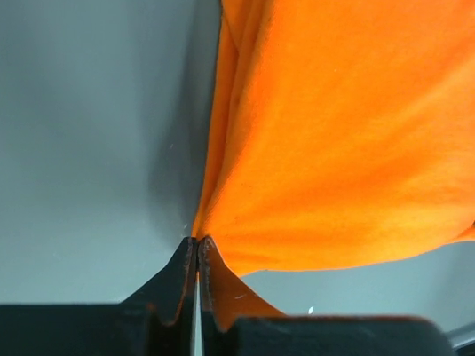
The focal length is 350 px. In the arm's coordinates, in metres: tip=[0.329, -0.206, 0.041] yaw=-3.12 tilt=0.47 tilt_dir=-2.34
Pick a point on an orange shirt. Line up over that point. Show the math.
Orange shirt: pixel (333, 121)
Where the gripper would land: (179, 212)
Error right in the picture ≈ 0.068 m
Error up in the picture ≈ 0.044 m
Picture right, in the arm's axes = (cos(yaw), sin(yaw)) = (cos(-3.12), sin(-3.12)) = (-1.000, -0.022)
Picture up, in the arm's axes = (-sin(yaw), cos(yaw)) = (0.022, -1.000)
Move = error right × picture right + error up × picture up = 0.068 × (-1.000, -0.022) + 0.044 × (0.022, -1.000) = (-0.067, -0.045) m
New position = tip + move = (0.329, -0.206) + (-0.067, -0.045) = (0.262, -0.251) m
Distance to move = √((-0.067)² + (-0.045)²) = 0.081 m
Lined up already (within 0.02 m)? 0.081 ≥ 0.02, so no
